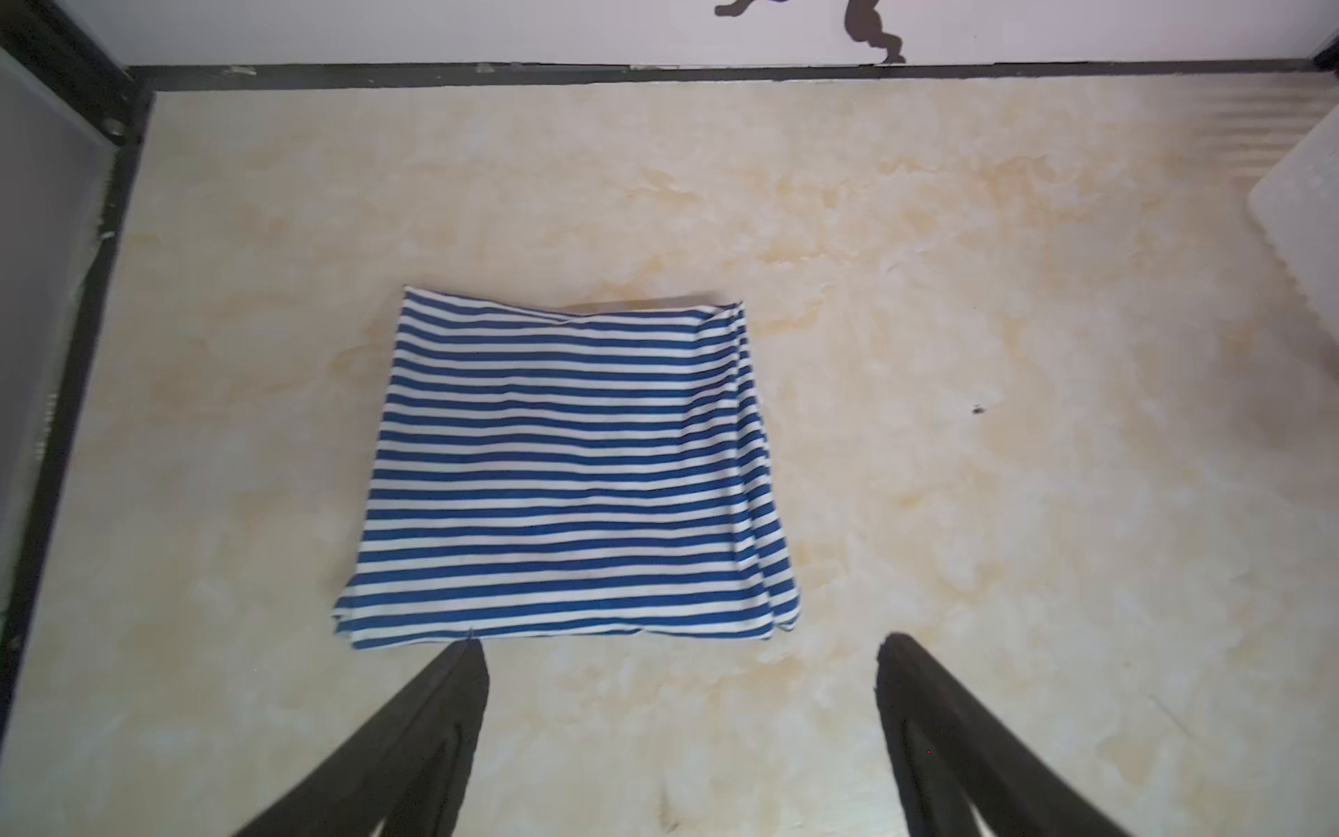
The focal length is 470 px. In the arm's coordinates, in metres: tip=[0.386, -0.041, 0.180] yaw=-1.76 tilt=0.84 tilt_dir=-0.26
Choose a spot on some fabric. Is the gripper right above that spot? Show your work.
Fabric: pixel (572, 464)
Going straight down, the gripper lands at: (644, 627)
Offset right in the image ~ -0.044 m
Offset up in the image ~ 0.082 m
Image right, in the arm's axes = (cos(yaw), sin(yaw)) = (cos(-1.76), sin(-1.76)) = (-0.188, -0.982)
Image up, in the arm's axes = (-sin(yaw), cos(yaw)) = (0.982, -0.188)
Move = offset right * image right + offset up * image up = -0.044 * (-0.188, -0.982) + 0.082 * (0.982, -0.188) = (0.089, 0.028) m
Target = tip + move = (0.386, -0.041) + (0.089, 0.028) = (0.475, -0.013) m
Distance to move = sqrt(0.089**2 + 0.028**2) = 0.093 m
Lined up (within 0.02 m)? 0.093 >= 0.02, so no
